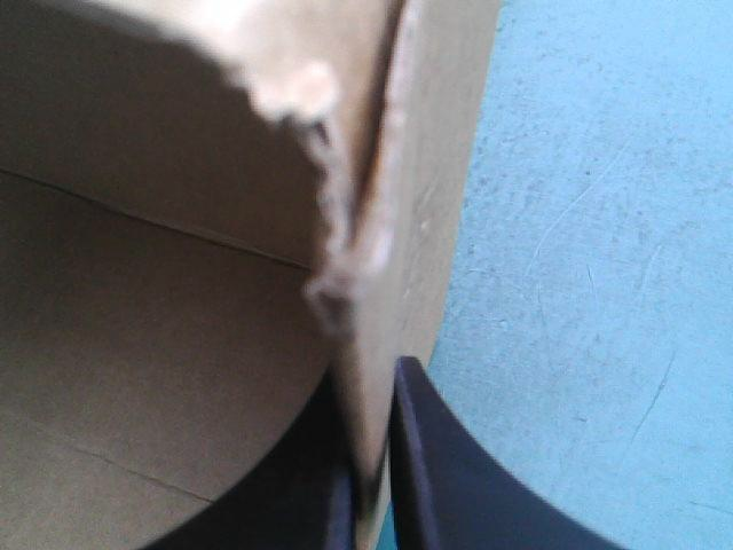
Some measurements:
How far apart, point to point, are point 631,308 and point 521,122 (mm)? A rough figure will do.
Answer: 111
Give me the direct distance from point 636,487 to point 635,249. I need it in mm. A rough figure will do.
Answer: 105
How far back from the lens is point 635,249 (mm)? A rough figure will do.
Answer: 268
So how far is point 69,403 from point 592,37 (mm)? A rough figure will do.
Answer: 325
